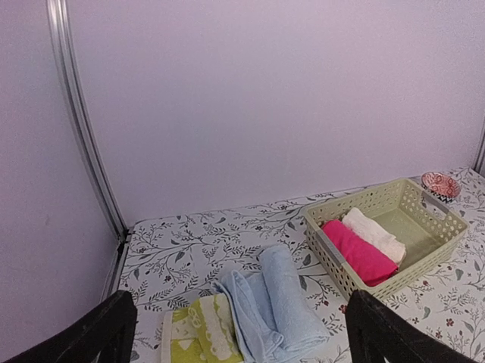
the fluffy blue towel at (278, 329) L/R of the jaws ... Right
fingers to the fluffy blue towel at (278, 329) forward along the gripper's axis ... 13 centimeters
